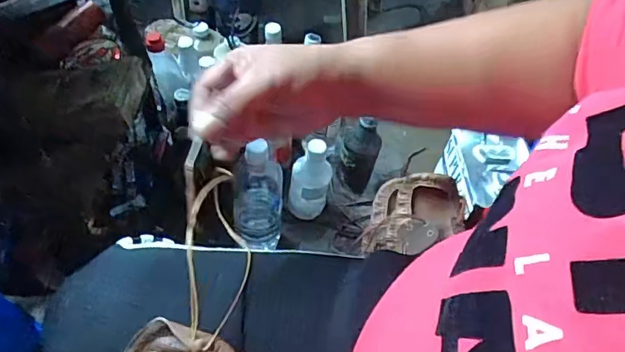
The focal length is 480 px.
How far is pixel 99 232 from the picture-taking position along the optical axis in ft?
2.558

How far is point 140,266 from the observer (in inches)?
14.78

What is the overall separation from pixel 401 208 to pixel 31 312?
1.921 ft

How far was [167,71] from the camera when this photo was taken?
0.868m

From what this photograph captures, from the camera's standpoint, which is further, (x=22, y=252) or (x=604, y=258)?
(x=22, y=252)

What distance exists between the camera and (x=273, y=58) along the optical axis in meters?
0.345

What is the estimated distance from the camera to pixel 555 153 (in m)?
0.207

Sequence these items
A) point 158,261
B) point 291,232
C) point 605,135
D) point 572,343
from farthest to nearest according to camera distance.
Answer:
point 291,232 > point 158,261 > point 605,135 > point 572,343

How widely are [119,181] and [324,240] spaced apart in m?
0.359

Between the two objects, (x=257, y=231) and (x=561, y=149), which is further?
(x=257, y=231)

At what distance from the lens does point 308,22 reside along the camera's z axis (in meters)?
1.191

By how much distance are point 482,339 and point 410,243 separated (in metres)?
0.488

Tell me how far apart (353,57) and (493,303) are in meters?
0.220

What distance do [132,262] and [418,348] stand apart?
244mm

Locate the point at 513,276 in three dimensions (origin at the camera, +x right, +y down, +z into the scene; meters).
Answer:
(0.073, 0.037, 0.177)

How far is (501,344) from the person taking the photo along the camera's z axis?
0.555ft

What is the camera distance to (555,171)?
0.196 metres

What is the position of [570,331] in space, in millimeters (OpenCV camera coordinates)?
(81, 49, 152)

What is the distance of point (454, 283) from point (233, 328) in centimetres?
16.2

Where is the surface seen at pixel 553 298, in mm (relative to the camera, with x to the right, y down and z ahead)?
(80, 41, 161)

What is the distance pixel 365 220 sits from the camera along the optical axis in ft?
2.924

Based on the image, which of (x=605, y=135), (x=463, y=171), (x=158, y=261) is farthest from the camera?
(x=463, y=171)

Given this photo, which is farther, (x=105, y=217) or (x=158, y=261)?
(x=105, y=217)
